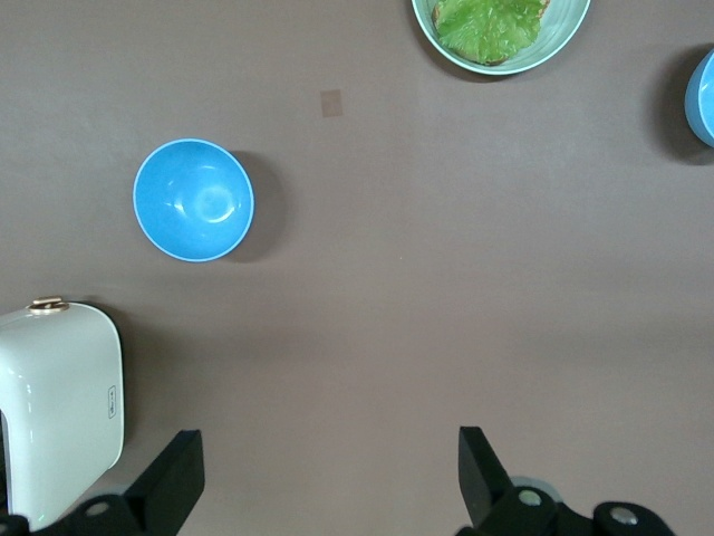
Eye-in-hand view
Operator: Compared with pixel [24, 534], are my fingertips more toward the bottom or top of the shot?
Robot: Top
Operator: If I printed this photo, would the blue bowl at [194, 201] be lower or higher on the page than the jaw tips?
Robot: Higher
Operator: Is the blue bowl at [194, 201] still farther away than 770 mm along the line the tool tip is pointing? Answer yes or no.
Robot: No
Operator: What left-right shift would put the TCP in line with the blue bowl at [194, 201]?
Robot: Left: 19.0 cm
